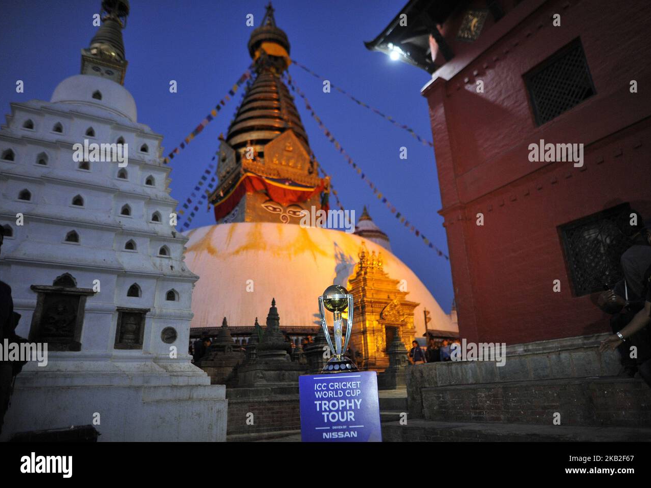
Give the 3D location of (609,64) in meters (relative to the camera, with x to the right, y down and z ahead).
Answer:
(4.93, -3.12, 6.91)

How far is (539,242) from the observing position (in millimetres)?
7517

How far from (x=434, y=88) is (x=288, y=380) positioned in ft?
30.0

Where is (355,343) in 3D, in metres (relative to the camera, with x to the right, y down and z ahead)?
(1.37, 4.53, 18.12)

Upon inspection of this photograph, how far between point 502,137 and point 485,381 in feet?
17.2

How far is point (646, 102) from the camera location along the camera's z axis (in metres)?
6.24

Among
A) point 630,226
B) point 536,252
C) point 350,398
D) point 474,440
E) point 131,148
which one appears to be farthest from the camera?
point 131,148

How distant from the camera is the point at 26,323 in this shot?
7326 millimetres

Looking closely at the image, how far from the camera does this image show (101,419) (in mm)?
6951

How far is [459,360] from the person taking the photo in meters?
6.66

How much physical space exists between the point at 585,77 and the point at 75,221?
1056 centimetres

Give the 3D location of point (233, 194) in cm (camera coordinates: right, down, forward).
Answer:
(-637, -342, 2781)

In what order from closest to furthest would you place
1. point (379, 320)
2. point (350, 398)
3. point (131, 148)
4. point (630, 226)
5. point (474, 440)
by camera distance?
point (350, 398) < point (474, 440) < point (630, 226) < point (131, 148) < point (379, 320)

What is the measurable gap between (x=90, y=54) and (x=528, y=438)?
1399cm

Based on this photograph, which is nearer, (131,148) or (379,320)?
(131,148)

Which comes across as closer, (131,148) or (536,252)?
(536,252)

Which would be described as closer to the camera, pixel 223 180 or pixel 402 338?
pixel 402 338

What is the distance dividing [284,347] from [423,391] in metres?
7.26

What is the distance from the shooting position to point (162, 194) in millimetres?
10308

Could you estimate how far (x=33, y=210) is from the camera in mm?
8301

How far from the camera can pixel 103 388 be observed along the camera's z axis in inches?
280

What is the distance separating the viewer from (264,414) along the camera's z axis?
9.16 meters

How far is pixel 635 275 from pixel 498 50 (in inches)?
258
